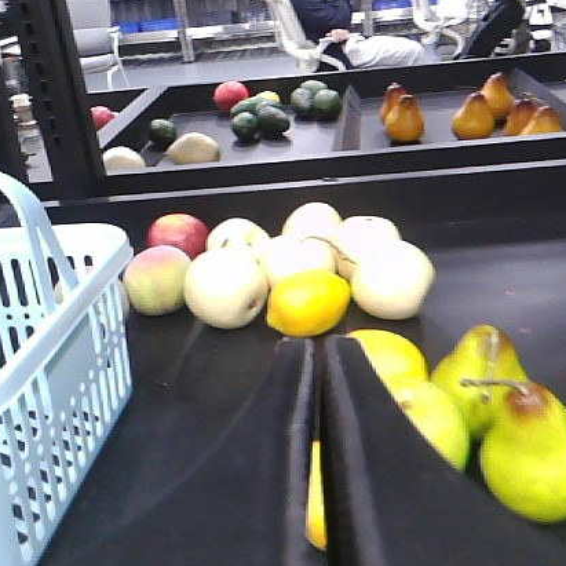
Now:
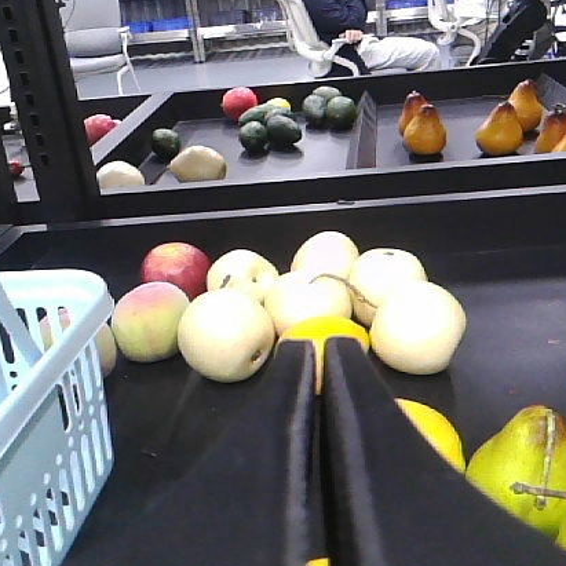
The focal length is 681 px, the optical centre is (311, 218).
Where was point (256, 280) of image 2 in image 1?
[251, 244]
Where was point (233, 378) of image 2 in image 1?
[232, 324]
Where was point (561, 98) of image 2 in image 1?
[529, 89]
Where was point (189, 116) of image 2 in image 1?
[183, 109]
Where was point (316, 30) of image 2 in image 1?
[303, 30]
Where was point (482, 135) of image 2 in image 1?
[457, 123]
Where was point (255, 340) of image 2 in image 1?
[251, 292]
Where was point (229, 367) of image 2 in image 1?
[228, 313]
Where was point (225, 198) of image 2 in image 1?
[220, 177]
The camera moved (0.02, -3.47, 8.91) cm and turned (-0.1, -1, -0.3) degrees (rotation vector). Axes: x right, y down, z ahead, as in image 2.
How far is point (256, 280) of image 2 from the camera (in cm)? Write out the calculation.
Match in image 1: (251, 244)
Lens distortion: small
Corrected for the turn = (251, 244) rotated by (0.1, 1, 0.3) degrees = (263, 242)
Parallax in y = 242 - 280 = -38 px
Pixels from centre = 242 - 218 = 24 px
Depth = (focal length * move down - pixels from centre * move ahead) / parallax = (681 * (-3.47) - 24 * 8.91) / (-38) = (-2363.07 - 213.84) / (-38) = -2576.91 / (-38) = 67.8 cm
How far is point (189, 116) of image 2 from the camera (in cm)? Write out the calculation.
Match in image 1: (183, 109)
Lens distortion: small
Corrected for the turn = (183, 109) rotated by (0.1, 1, 0.3) degrees = (196, 107)
Parallax in y = 107 - 116 = -9 px, too small to triangulate
Depth ≈ 158.5 cm
